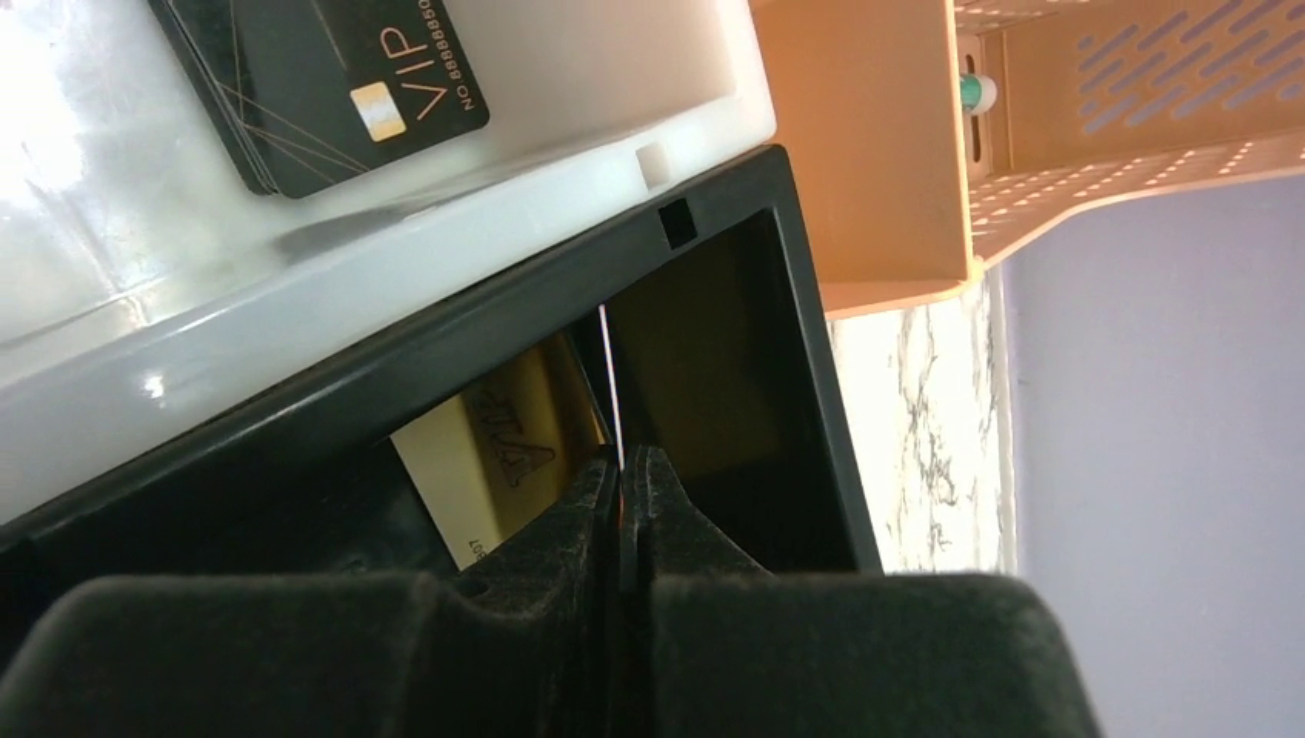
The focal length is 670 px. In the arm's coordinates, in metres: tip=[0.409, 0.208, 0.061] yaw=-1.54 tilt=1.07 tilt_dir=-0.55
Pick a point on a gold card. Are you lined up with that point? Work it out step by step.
Gold card: at (611, 377)
Where the gripper would land if lowered vertically: (535, 439)
Error right in the image: about 0.015 m
Error up in the image: about 0.016 m
Image right, in the arm's axes = (cos(yaw), sin(yaw)) = (cos(-1.54), sin(-1.54)) = (0.031, -1.000)
Image up, in the arm's axes = (-sin(yaw), cos(yaw)) = (1.000, 0.031)
Move = error right * image right + error up * image up = 0.015 * (0.031, -1.000) + 0.016 * (1.000, 0.031) = (0.016, -0.015) m
New position = tip + move = (0.409, 0.208) + (0.016, -0.015) = (0.425, 0.193) m
Distance to move = sqrt(0.016^2 + (-0.015)^2) = 0.022 m
Lined up (within 0.02 m)? 0.022 >= 0.02, so no
